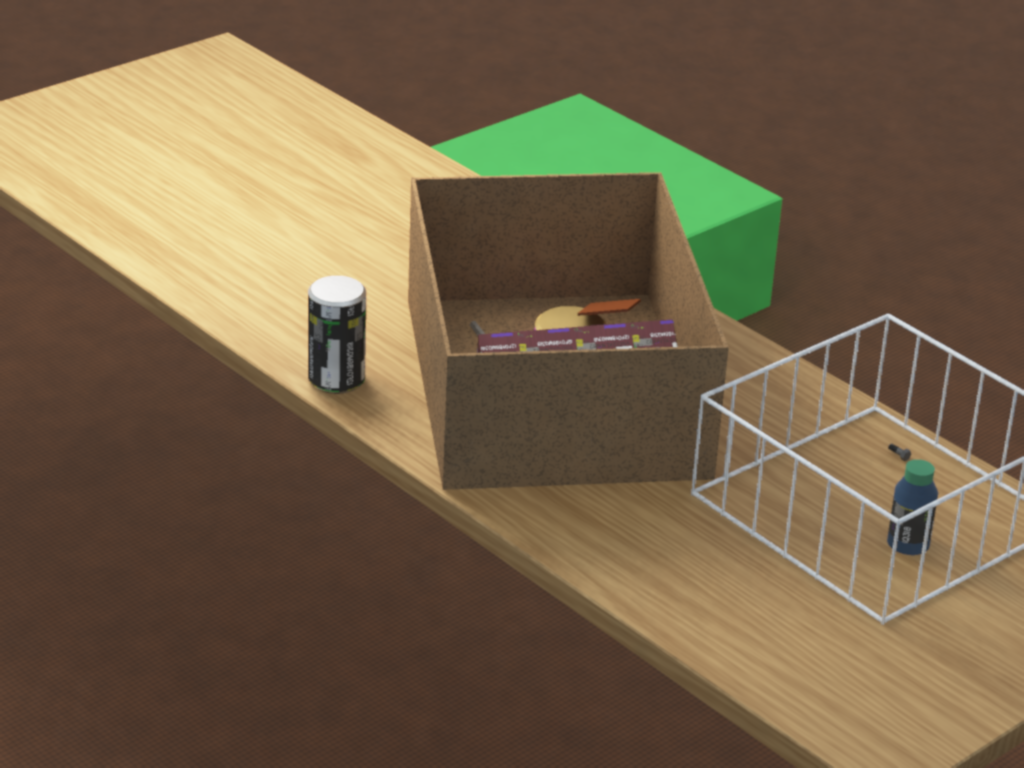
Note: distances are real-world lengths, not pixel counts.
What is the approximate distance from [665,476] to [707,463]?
0.157 ft

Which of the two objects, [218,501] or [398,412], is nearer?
[398,412]

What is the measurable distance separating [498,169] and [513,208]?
63.70 inches

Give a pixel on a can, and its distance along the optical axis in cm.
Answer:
(337, 334), 279.5 cm

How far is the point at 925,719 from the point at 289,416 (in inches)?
80.64

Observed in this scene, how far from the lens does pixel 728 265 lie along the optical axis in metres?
4.51

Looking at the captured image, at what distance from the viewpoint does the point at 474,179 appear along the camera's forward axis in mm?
2940

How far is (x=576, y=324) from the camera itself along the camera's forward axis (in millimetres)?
2922

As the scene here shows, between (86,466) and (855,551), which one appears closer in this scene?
(855,551)

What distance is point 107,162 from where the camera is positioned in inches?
129.77

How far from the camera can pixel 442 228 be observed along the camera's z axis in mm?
2970

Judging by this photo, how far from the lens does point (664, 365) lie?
8.661 feet

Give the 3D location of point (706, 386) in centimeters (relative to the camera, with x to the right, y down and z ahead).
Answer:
(20.8, 0.3, 266.1)

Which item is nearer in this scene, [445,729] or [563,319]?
[563,319]

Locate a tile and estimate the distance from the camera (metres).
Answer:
(609,307), 2.921 metres

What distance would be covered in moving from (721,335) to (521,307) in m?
0.42

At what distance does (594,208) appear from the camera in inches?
117.39

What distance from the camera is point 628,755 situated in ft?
11.69

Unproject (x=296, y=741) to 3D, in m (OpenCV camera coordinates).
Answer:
(-0.308, 0.511, 3.559)
